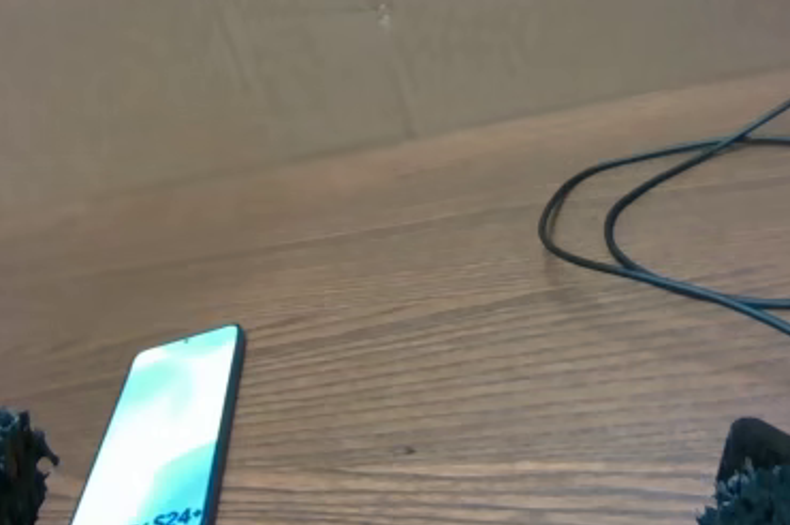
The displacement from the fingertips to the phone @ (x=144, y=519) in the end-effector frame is 11.6 cm left, 20.4 cm down and 16.2 cm forward.
